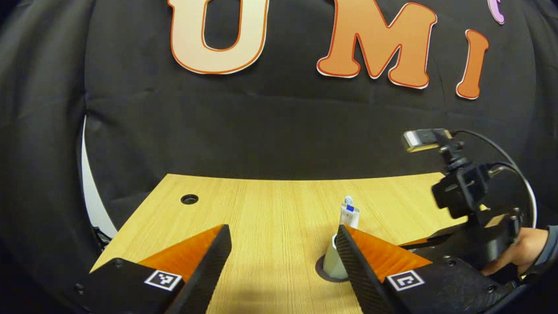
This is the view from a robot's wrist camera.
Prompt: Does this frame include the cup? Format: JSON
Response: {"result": true}

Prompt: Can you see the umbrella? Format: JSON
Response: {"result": false}

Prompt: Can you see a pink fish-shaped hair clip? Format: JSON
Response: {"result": false}

